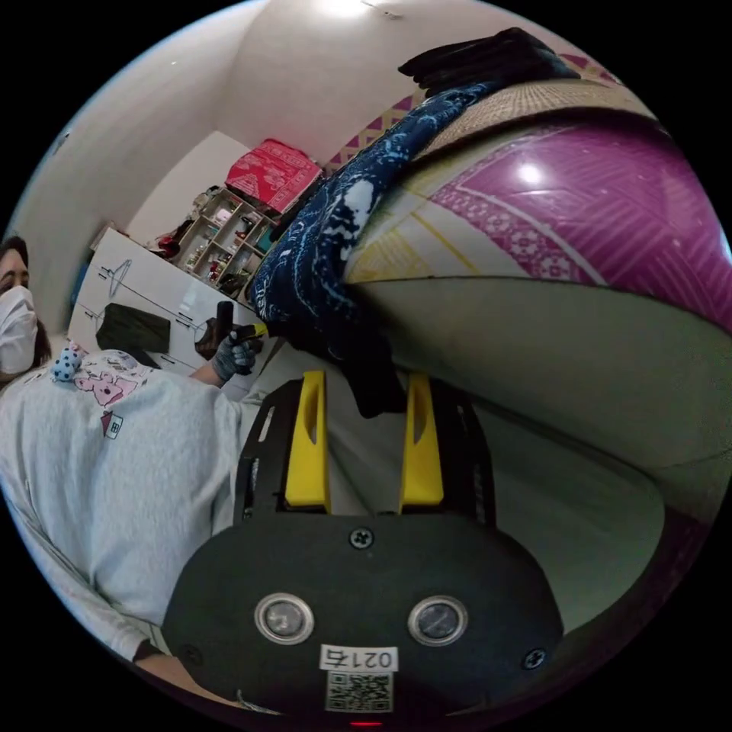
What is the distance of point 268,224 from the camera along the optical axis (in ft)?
7.850

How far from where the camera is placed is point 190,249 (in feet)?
6.512

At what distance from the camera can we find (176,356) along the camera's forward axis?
1.909 meters

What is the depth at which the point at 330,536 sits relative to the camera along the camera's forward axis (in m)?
0.044

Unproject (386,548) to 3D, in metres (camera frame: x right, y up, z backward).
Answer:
(0.004, -0.043, -0.042)

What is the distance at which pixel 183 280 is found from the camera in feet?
5.680

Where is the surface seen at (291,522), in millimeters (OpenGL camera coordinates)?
(-20, -40, -47)

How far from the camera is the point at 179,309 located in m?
1.799

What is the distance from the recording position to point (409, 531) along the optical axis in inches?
1.79

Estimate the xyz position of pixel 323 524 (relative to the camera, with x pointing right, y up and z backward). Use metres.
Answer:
(-0.012, -0.039, -0.047)

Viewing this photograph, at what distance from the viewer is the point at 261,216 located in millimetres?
2282

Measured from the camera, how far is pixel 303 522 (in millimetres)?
47
